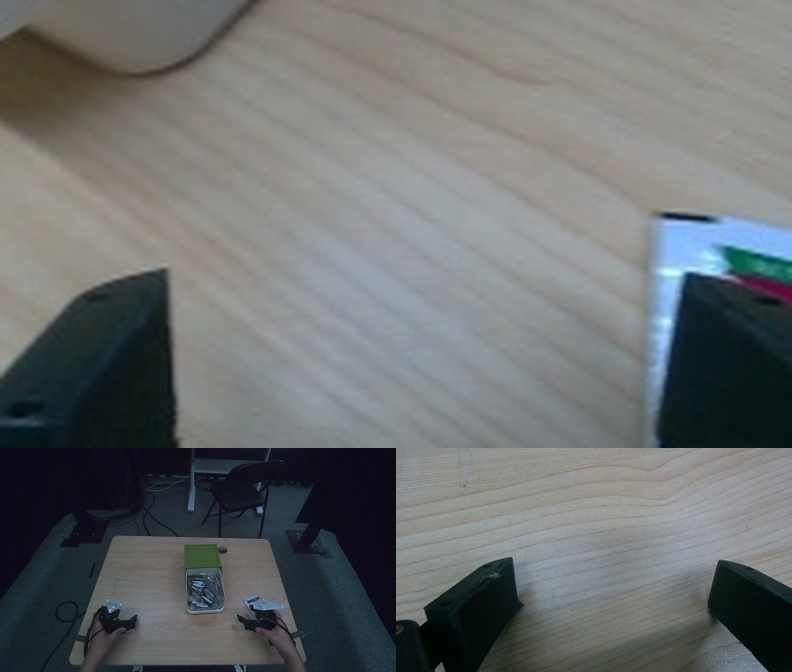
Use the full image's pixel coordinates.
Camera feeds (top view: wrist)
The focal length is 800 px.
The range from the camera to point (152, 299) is 8.7 centimetres.
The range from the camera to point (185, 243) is 15.0 centimetres.
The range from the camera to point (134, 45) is 16.2 centimetres.
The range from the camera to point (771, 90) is 17.7 centimetres.
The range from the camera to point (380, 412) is 13.0 centimetres.
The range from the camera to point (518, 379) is 13.5 centimetres.
